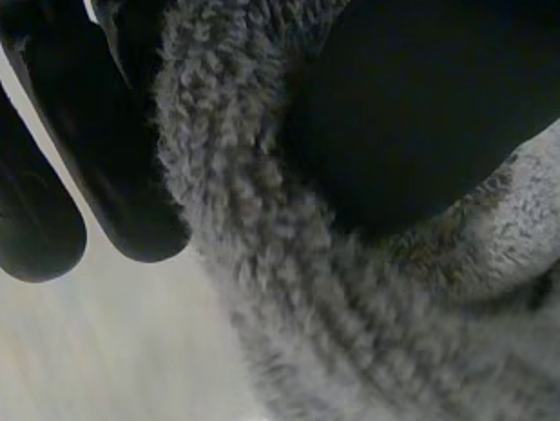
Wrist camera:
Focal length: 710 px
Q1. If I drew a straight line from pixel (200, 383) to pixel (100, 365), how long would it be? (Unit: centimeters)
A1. 8.6 cm.

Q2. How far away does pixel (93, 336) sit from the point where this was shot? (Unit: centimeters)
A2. 57.0 cm.

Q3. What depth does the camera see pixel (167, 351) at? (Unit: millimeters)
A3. 586 mm.

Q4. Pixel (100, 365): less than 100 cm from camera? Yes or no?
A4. Yes.

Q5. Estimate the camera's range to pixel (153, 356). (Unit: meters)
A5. 0.583 m.

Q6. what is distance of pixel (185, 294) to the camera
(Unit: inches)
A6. 23.1 in.

